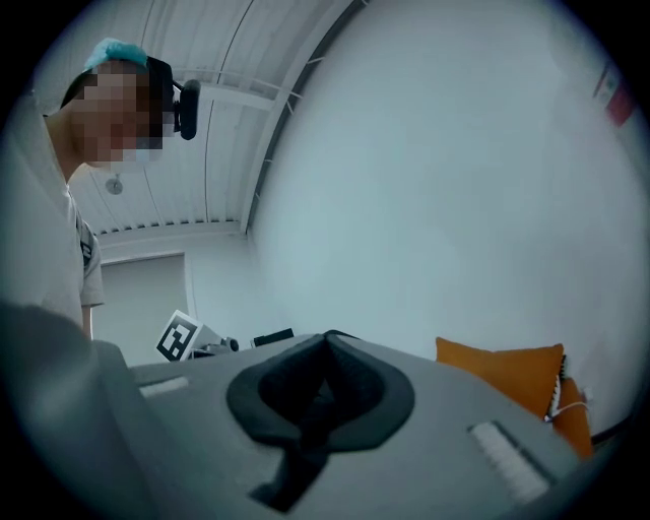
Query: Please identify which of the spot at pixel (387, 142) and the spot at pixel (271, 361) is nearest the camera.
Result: The spot at pixel (271, 361).
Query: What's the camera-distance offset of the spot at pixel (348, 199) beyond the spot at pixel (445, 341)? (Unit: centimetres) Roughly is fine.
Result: About 36 cm.
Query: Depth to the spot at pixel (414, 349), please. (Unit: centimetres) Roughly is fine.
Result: About 55 cm.
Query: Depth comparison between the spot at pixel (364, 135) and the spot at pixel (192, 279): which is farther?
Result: The spot at pixel (192, 279).
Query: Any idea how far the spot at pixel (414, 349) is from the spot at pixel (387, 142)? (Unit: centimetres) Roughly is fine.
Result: About 92 cm.
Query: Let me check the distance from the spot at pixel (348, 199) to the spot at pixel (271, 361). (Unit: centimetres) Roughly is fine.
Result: About 81 cm.
